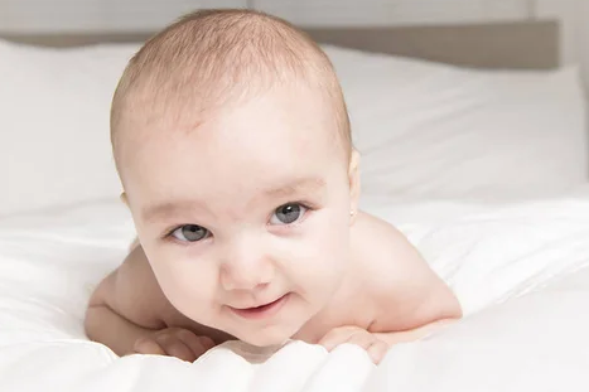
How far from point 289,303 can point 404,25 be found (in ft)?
6.68

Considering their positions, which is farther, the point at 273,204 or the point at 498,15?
the point at 498,15

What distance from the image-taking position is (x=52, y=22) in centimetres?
306

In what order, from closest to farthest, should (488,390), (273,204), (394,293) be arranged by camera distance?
(488,390)
(273,204)
(394,293)

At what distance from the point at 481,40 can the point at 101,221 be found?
1.41m

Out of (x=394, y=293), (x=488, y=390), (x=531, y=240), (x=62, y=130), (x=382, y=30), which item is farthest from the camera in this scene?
(x=382, y=30)

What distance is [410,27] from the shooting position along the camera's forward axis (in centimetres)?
276

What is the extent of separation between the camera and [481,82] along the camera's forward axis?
251 cm

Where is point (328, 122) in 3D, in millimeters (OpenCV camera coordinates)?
(31, -67, 883)

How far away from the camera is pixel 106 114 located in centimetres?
228

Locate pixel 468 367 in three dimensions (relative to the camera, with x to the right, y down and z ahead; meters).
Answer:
(0.12, 0.12, 0.65)

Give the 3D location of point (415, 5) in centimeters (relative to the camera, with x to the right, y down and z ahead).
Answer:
(38, -60, 303)

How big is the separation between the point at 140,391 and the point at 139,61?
0.35m

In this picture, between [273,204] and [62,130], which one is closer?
[273,204]

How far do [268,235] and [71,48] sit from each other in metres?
1.85

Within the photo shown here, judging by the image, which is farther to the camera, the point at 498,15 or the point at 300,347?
the point at 498,15

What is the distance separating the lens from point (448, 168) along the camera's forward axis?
2258mm

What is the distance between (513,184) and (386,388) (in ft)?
5.50

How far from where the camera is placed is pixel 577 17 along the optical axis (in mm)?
2937

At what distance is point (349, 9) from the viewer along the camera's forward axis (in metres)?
3.06

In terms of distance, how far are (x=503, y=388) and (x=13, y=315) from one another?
2.02 ft

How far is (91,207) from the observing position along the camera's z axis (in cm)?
193

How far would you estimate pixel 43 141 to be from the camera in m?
2.22
